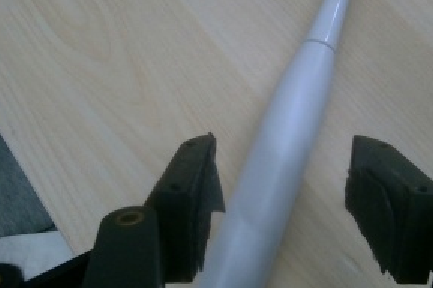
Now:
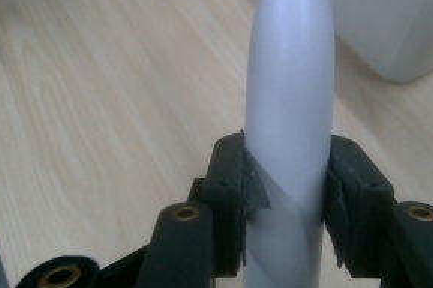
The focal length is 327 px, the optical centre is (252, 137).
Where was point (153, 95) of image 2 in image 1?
out of view
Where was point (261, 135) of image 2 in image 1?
moved
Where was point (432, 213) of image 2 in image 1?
on the gripper
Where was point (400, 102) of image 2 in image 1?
out of view
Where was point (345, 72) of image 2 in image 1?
out of view
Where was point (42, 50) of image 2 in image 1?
out of view
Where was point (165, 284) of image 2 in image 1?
on the gripper
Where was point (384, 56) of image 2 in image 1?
out of view
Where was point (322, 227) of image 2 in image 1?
on the gripper
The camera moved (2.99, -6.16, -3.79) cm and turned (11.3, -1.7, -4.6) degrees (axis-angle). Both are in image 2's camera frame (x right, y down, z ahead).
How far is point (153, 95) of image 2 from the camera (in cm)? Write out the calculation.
Same point in image 1: out of view, so can't triangulate
Estimated depth ≈ 24.4 cm
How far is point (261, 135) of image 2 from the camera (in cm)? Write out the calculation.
Same point in image 1: it moved, so can't triangulate
Estimated depth ≈ 9.0 cm
